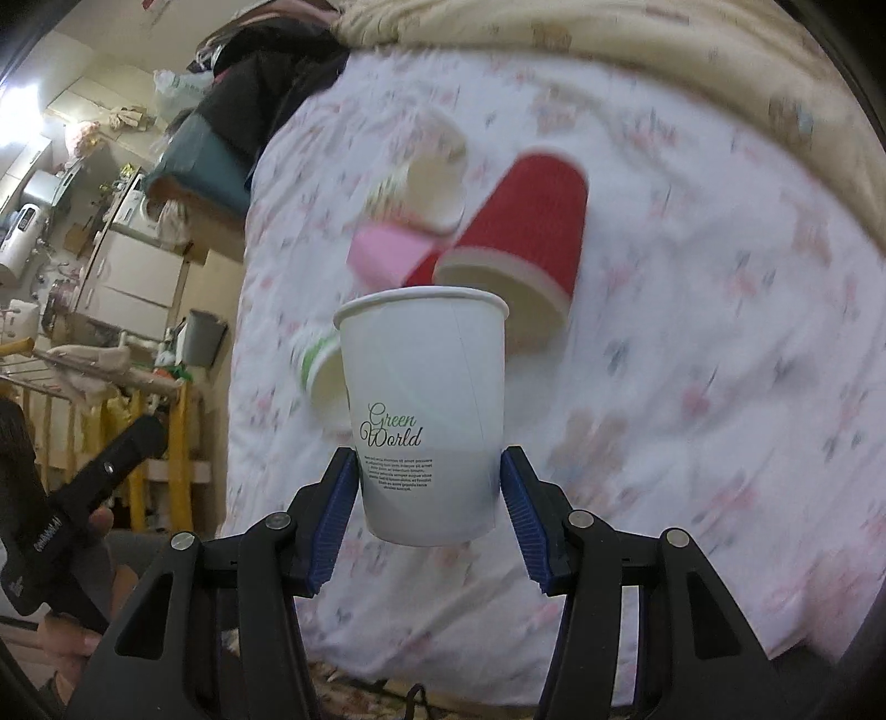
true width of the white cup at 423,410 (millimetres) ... 52
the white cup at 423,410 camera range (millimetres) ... 100
